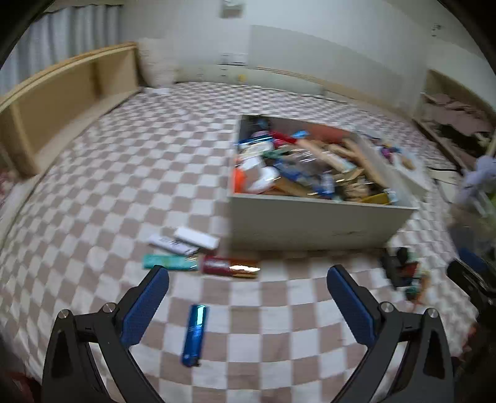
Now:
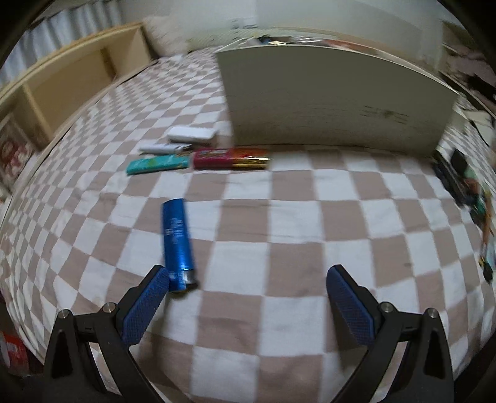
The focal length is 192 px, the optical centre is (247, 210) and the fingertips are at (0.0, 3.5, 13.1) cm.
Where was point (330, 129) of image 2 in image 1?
[305, 243]
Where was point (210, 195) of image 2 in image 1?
[219, 301]
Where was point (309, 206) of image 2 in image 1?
[284, 309]
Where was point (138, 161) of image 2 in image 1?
[152, 256]
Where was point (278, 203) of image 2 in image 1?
[265, 308]
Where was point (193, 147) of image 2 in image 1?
[199, 250]
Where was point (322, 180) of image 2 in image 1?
[294, 289]
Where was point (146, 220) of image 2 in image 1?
[176, 317]
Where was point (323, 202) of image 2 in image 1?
[292, 306]
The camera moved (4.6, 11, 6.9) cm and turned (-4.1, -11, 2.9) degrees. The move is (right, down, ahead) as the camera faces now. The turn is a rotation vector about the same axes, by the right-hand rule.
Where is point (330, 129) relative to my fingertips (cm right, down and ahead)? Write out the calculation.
Match in image 1: (305, 243)
Lens distortion: too large to triangulate
Depth by eye ≈ 17.6 cm
Right of the camera ≈ 8.8 cm
Down from the camera ≈ -8.6 cm
From the fingertips = (right, down, depth) − fingertips = (8.8, -8.6, 17.6) − (0.0, 3.5, 13.1) = (8.8, -12.1, 4.5) cm
Between the fingers? no
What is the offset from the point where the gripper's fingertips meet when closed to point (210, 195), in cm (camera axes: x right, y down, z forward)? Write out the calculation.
Match in image 1: (219, 301)
Lens distortion: too large to triangulate
Depth by eye ≈ 15.7 cm
Right of the camera = (x − centre x) × depth / focal length = (210 − 247) × 15.7 / 192 = -3.0 cm
Down from the camera = (y − centre y) × depth / focal length = (195 − 210) × 15.7 / 192 = -1.2 cm
From the fingertips = (right, down, depth) − fingertips = (-3.0, -1.2, 15.7) − (0.0, 3.5, 13.1) = (-3.0, -4.7, 2.6) cm
Between the fingers? no
